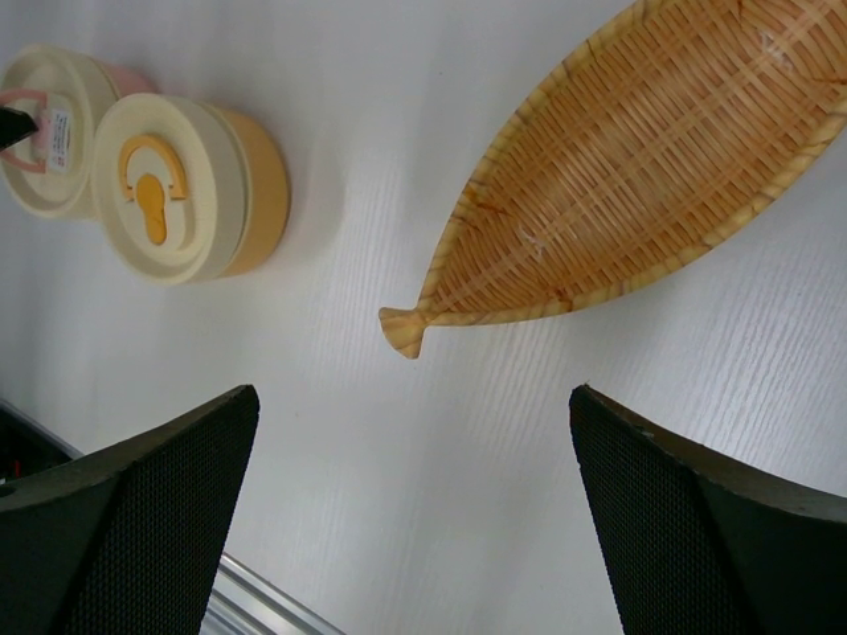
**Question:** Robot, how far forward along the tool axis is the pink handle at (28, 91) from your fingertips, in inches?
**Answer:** Roughly 11 in.

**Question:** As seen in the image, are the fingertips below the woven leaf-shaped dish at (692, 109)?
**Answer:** Yes.

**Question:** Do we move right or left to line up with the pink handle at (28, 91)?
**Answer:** Left.

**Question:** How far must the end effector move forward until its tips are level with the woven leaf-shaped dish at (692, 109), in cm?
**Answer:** Roughly 15 cm.

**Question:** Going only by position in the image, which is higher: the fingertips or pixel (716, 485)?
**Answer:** The fingertips.

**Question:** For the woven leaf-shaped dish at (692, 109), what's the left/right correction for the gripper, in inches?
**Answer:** Right 5 in.

